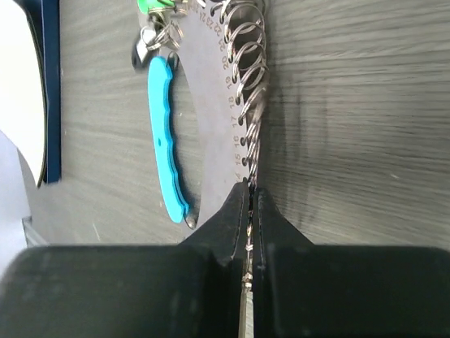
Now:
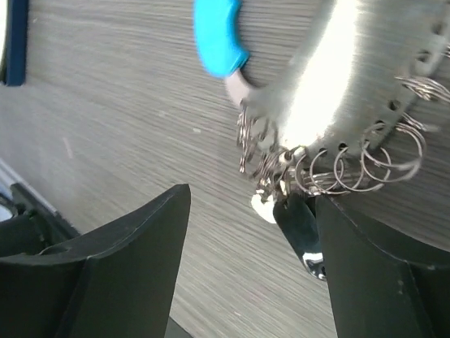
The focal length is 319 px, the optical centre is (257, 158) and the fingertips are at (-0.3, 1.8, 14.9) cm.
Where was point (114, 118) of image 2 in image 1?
[127, 207]
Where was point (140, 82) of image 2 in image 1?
[143, 179]
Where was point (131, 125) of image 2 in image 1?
[140, 213]
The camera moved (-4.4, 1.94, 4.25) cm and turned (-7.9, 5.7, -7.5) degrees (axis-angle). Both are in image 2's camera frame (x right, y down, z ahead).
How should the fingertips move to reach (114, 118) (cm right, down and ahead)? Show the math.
In image 1: (127, 207)
Lens distortion: small
With the camera's turn undone = (127, 207) rotated by (7.9, -5.7, 7.5) degrees = (87, 144)
Disparity in x = 87 − 114 = -27 px
Pixels from centre = 87 − 257 = -170 px
Depth = (focal length × move right − pixels from centre × move ahead) / disparity = (319 × (-4.4) − (-170) × 4.25) / (-27) = (-1403.6 − (-722.5)) / (-27) = -681.1 / (-27) = 25.2 cm
Right of the camera = (x − centre x) × depth / focal length = (114 − 257) × 25.2 / 319 = -11.3 cm
Down from the camera = (y − centre y) × depth / focal length = (118 − 158) × 25.2 / 319 = -3.2 cm
From the fingertips = (right, down, depth) − fingertips = (-11.3, -3.2, 25.2) − (-0.3, 1.8, 14.9) = (-11.0, -5.0, 10.3) cm
If I closed now, would that point be between the fingertips? no
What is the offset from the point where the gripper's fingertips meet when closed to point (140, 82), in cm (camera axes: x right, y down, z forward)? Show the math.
In image 1: (143, 179)
Lens distortion: small
With the camera's turn undone = (143, 179) rotated by (7.9, -5.7, 7.5) degrees = (106, 117)
Disparity in y = 117 − 82 = 35 px
Pixels from centre = 117 − 158 = -41 px
Depth = (focal length × move down − pixels from centre × move ahead) / disparity = (319 × 1.94 − (-41) × 4.25) / 35 = (618.86 − (-174.25)) / 35 = 793.11 / 35 = 22.7 cm
Right of the camera = (x − centre x) × depth / focal length = (140 − 257) × 22.7 / 319 = -8.3 cm
Down from the camera = (y − centre y) × depth / focal length = (82 − 158) × 22.7 / 319 = -5.4 cm
From the fingertips = (right, down, depth) − fingertips = (-8.3, -5.4, 22.7) − (-0.3, 1.8, 14.9) = (-8.0, -7.2, 7.8) cm
If I closed now, would that point be between the fingertips? no
